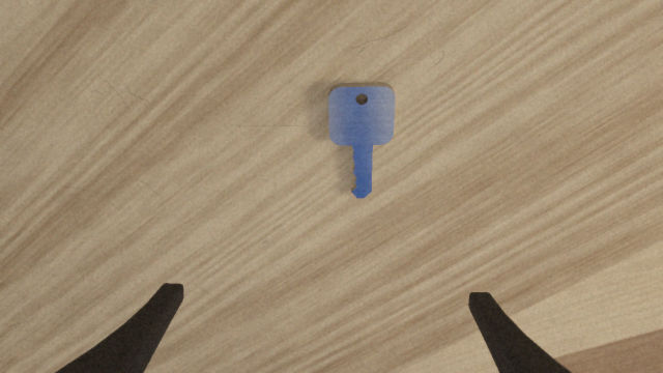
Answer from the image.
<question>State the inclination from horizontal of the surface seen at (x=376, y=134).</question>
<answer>0 deg.</answer>
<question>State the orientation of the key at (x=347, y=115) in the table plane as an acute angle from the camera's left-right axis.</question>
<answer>89 deg.</answer>
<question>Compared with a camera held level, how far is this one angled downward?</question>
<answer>55 deg.</answer>
